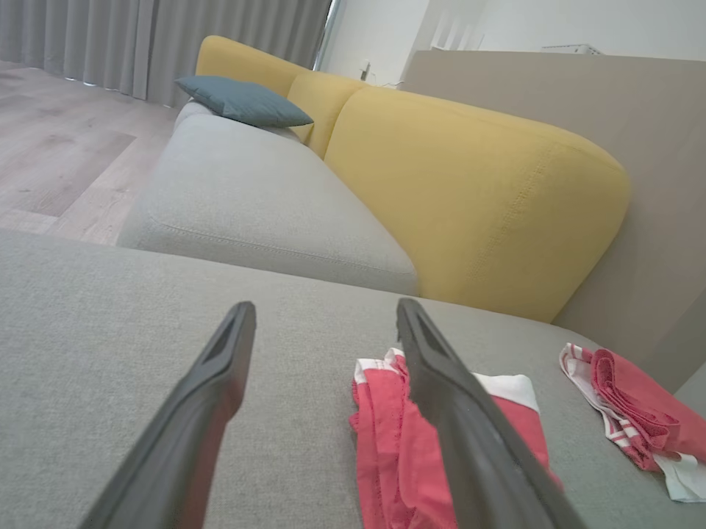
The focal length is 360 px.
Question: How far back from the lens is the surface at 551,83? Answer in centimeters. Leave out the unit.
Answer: 102.8

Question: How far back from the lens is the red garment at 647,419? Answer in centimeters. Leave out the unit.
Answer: 37.4

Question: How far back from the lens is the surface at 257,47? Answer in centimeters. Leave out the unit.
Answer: 322.7

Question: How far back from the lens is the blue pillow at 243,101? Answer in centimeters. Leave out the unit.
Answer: 153.3

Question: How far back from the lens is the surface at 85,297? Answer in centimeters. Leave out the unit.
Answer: 27.9

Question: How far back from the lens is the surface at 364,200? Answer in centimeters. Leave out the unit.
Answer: 116.0

